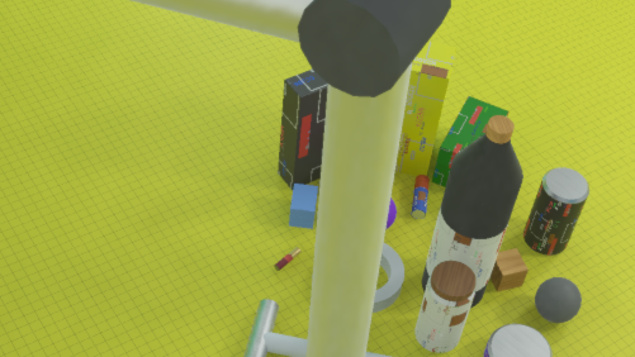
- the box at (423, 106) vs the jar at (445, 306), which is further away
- The box
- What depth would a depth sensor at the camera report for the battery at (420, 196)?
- 1.48 m
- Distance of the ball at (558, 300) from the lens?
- 1.33 m
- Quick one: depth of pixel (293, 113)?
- 1.39 m
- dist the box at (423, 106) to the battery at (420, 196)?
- 0.13 m
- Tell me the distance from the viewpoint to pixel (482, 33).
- 1.77 m
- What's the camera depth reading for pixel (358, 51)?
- 0.65 m
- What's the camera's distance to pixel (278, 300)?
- 1.36 m
